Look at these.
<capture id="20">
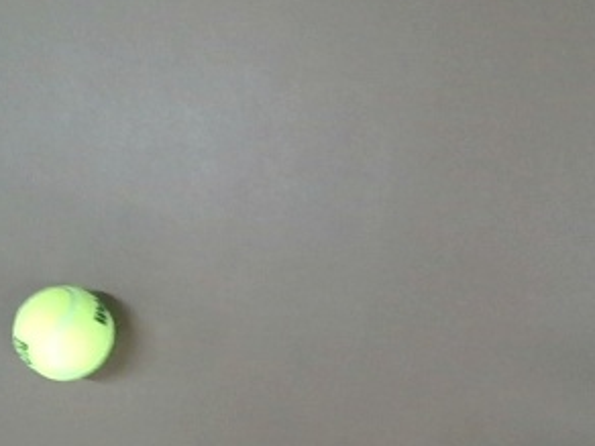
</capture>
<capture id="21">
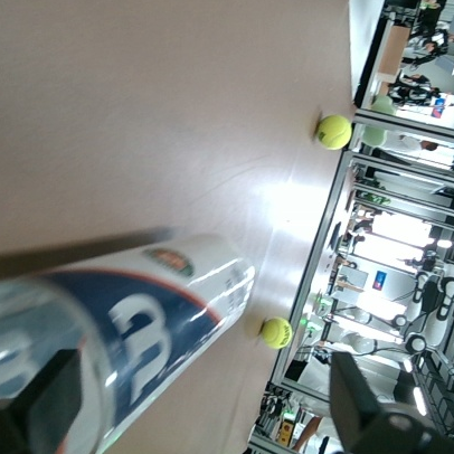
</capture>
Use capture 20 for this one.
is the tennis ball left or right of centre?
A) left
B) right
A) left
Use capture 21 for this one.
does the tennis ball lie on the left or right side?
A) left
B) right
B) right
